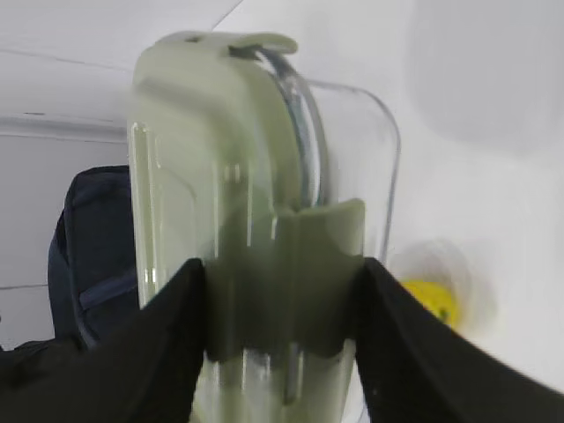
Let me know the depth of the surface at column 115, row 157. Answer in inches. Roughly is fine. About 45 inches
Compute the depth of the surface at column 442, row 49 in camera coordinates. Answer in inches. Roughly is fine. About 11 inches
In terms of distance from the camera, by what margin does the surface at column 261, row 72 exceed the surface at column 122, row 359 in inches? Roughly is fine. About 1 inch
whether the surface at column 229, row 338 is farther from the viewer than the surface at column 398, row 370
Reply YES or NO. YES
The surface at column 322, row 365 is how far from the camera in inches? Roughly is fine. About 4 inches
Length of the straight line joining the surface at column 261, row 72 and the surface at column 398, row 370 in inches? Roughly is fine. About 3 inches
